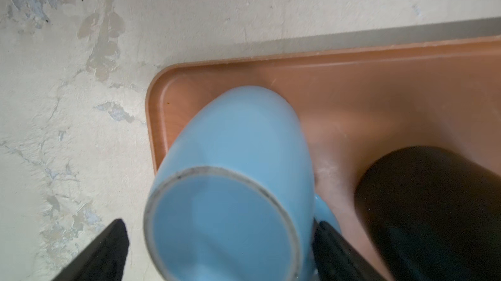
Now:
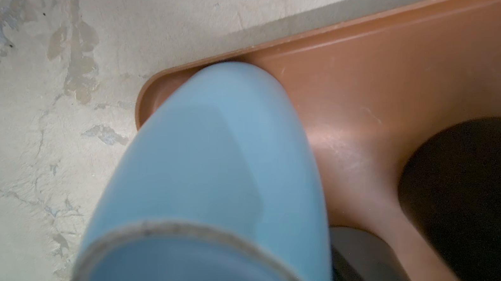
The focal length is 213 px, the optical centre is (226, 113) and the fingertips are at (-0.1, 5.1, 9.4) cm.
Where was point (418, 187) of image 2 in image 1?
[369, 193]
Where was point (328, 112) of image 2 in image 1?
[306, 122]
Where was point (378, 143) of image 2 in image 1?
[343, 154]
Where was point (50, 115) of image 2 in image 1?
[68, 86]
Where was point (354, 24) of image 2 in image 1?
[333, 54]
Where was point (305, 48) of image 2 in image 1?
[293, 66]
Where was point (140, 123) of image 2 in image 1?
[150, 106]
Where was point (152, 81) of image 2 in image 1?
[164, 72]
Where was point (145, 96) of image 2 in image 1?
[156, 83]
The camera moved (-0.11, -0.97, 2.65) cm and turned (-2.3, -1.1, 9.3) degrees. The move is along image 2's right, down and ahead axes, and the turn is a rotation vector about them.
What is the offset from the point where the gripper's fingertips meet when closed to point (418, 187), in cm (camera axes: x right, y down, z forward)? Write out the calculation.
Match in image 1: (369, 193)
Lens distortion: small
With the camera's turn undone = (369, 193) rotated by (2.3, 1.1, -9.3) degrees = (384, 160)
Shift in x = 384 - 418 = -34 px
Pixels from centre = 384 - 226 = 158 px
Depth = (focal length · move right - pixels from centre · move ahead) / shift = (213 · (-0.11) - 158 · 2.65) / (-34) = (-23.43 - 418.7) / (-34) = -442.13 / (-34) = 13.0 cm
Right of the camera ≈ 11.8 cm
Down from the camera ≈ 4.3 cm
From the fingertips = (right, down, depth) - fingertips = (11.8, 4.3, 13.0) - (-0.1, 5.1, 9.4) = (11.9, -0.8, 3.6) cm
Would the fingertips close on that exact spot? no
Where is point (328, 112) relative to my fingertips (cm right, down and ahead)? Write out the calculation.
Match in image 1: (306, 122)
Lens distortion: small
With the camera's turn undone = (306, 122) rotated by (2.3, 1.1, -9.3) degrees = (310, 100)
Shift in x = 310 - 328 = -18 px
Pixels from centre = 310 - 226 = 84 px
Depth = (focal length · move right - pixels from centre · move ahead) / shift = (213 · (-0.11) - 84 · 2.65) / (-18) = (-23.43 - 222.6) / (-18) = -246.03 / (-18) = 13.7 cm
Right of the camera = (x - centre x) · depth / focal length = (328 - 226) · 13.7 / 213 = 6.6 cm
Down from the camera = (y - centre y) · depth / focal length = (112 - 113) · 13.7 / 213 = -0.1 cm
From the fingertips = (right, down, depth) - fingertips = (6.6, -0.1, 13.7) - (-0.1, 5.1, 9.4) = (6.7, -5.2, 4.3) cm
Would the fingertips close on that exact spot? no
